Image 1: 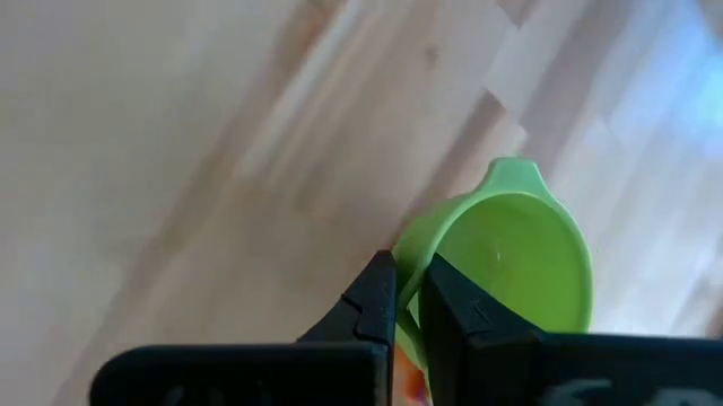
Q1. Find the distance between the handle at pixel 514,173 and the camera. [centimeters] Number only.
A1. 10.6

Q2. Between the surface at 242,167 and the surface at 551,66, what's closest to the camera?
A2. surface at 242,167

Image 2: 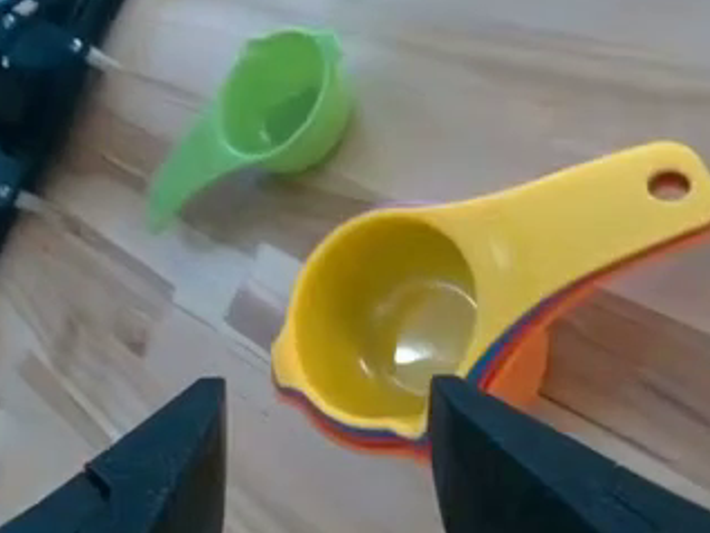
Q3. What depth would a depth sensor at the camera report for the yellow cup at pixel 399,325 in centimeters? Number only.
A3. 26.7

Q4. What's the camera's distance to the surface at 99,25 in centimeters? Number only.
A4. 48.4

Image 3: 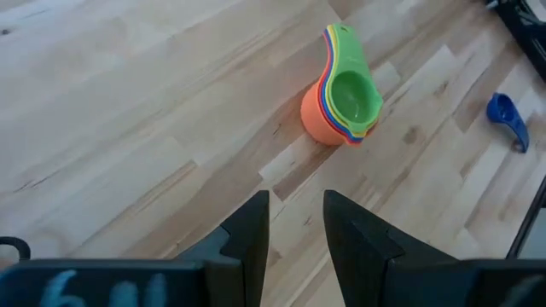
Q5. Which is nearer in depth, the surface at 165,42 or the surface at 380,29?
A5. surface at 165,42

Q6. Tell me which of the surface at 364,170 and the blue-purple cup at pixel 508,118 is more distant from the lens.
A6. blue-purple cup at pixel 508,118

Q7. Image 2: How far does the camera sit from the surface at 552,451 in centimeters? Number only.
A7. 8.2

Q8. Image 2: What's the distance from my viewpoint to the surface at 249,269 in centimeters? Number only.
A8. 35.8

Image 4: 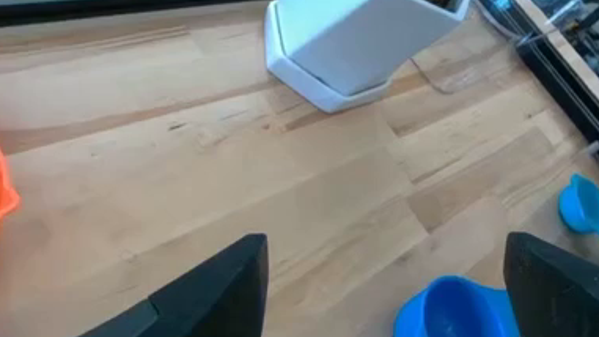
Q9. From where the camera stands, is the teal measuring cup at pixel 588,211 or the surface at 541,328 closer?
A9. surface at 541,328

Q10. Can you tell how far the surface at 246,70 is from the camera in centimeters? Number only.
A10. 44.1

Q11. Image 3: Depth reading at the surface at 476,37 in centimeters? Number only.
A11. 52.4

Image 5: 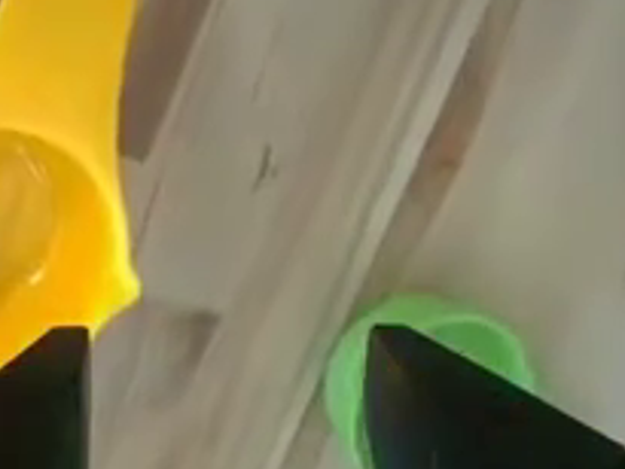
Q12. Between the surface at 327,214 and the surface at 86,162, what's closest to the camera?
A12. surface at 86,162

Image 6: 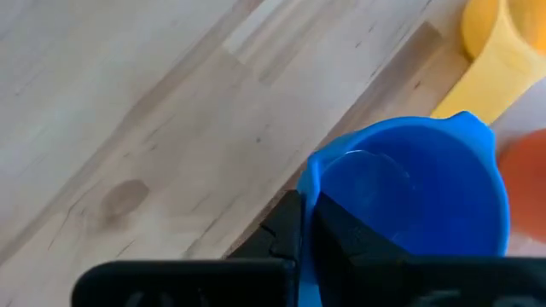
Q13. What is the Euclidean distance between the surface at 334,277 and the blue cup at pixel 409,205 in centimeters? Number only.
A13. 7.9

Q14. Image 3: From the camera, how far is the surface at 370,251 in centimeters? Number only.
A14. 6.6

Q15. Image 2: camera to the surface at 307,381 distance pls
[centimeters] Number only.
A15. 24.4

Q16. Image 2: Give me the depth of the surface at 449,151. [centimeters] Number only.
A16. 31.7

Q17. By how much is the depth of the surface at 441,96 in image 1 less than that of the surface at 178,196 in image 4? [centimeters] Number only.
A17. 15.6

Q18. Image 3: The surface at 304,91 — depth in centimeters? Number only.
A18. 35.6

